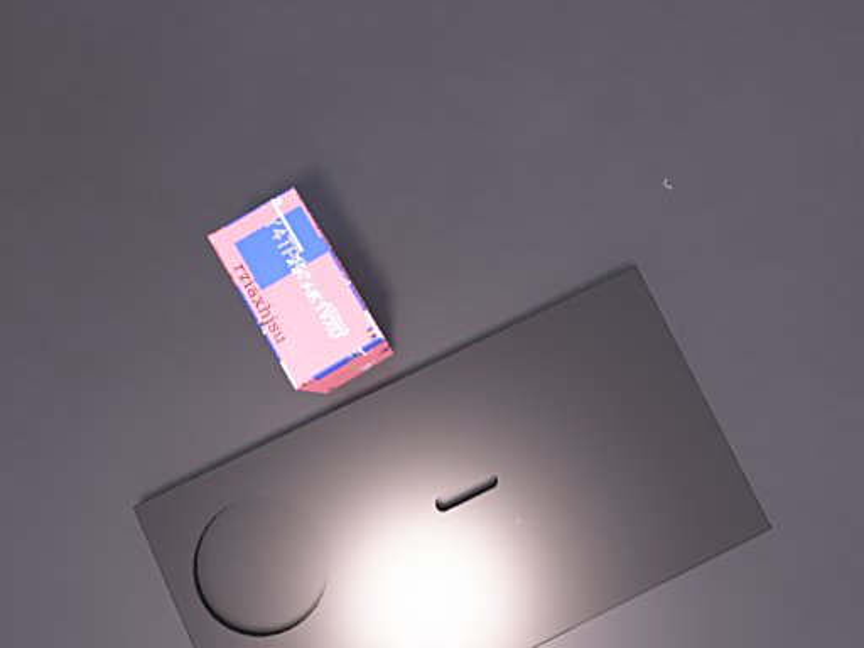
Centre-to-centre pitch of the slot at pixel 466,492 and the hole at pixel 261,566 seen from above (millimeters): 80 millimetres
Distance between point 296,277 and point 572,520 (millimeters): 137 millimetres
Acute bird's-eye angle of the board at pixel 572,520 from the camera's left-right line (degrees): 26 degrees
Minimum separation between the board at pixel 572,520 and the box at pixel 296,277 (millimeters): 7 millimetres
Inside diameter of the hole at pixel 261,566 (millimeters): 50 millimetres
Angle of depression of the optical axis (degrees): 84 degrees
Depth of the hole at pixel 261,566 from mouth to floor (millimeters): 5 millimetres
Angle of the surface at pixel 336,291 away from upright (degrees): 90 degrees
